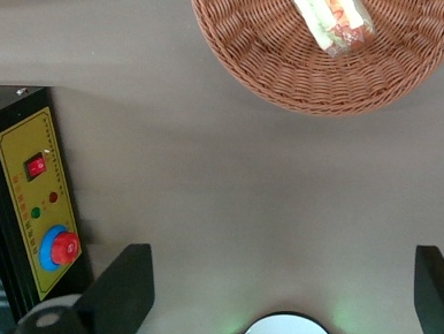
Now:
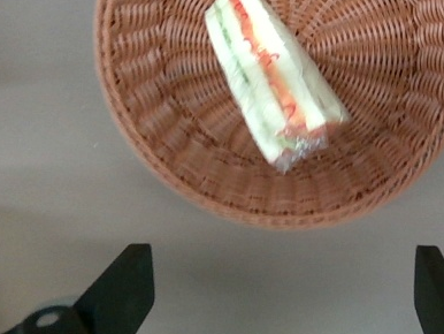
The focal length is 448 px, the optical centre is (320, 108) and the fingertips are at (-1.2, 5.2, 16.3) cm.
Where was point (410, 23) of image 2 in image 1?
out of view
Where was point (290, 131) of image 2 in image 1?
[339, 28]
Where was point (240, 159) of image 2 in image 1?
[288, 63]
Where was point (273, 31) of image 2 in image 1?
out of view
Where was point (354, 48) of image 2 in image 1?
out of view
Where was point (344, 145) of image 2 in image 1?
[369, 56]
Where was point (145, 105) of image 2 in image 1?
[220, 14]
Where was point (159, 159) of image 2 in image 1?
[230, 55]
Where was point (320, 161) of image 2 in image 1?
[350, 67]
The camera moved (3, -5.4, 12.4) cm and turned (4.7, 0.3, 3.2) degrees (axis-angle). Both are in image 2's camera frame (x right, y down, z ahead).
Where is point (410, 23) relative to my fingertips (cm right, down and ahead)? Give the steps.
Match in image 1: out of view, so can't triangulate
Estimated depth ~ 37.2 cm
Right of the camera = (x - centre x) * depth / focal length = (410 - 320) * 37.2 / 448 = 7.5 cm
Down from the camera = (y - centre y) * depth / focal length = (23 - 108) * 37.2 / 448 = -7.1 cm
Offset = (right, down, depth) - fingertips = (7.5, -7.1, 37.2) - (-1.2, 5.2, 16.3) = (8.7, -12.3, 20.9) cm
Between the fingers? no
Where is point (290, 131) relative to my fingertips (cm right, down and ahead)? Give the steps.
Match in image 1: (339, 28)
Lens distortion: small
Corrected for the turn = (339, 28) rotated by (-4.7, -0.3, -3.2) degrees = (333, 65)
Disparity in y = 65 - 131 = -66 px
Pixels from centre = 65 - 108 = -43 px
Depth = (focal length * move down - pixels from centre * move ahead) / disparity = (448 * (-5.4) - (-43) * 12.4) / (-66) = (-2419.2 - (-533.2)) / (-66) = -1886 / (-66) = 28.6 cm
Right of the camera = (x - centre x) * depth / focal length = (290 - 320) * 28.6 / 448 = -1.9 cm
Down from the camera = (y - centre y) * depth / focal length = (131 - 108) * 28.6 / 448 = 1.5 cm
Offset = (right, down, depth) - fingertips = (-1.9, 1.5, 28.6) - (-1.2, 5.2, 16.3) = (-0.7, -3.7, 12.3) cm
Between the fingers? no
